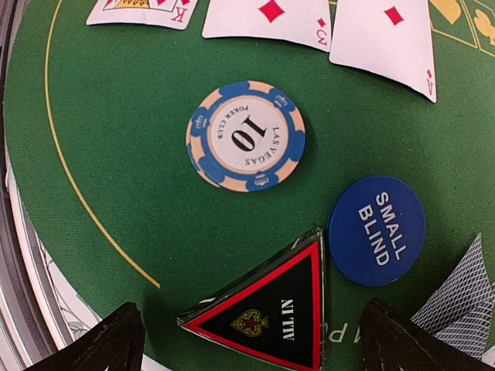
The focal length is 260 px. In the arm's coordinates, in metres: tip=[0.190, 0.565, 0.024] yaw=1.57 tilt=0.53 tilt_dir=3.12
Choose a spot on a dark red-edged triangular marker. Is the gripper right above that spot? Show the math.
Dark red-edged triangular marker: pixel (267, 316)
Spot straight below the gripper: (252, 318)
Offset right in the picture ~ 0.006 m
Offset up in the picture ~ 0.002 m
Picture right, in the arm's axes = (cos(yaw), sin(yaw)) = (cos(1.57), sin(1.57)) = (0.001, 1.000)
Picture up, in the arm's axes = (-sin(yaw), cos(yaw)) = (-1.000, 0.001)
Move = offset right * picture right + offset up * picture up = 0.006 * (0.001, 1.000) + 0.002 * (-1.000, 0.001) = (-0.002, 0.006) m
New position = tip + move = (0.190, 0.565) + (-0.002, 0.006) = (0.188, 0.571) m
Length of the move = sqrt((-0.002)**2 + 0.006**2) = 0.006 m
Lined up (within 0.02 m)? 0.006 < 0.02, so yes
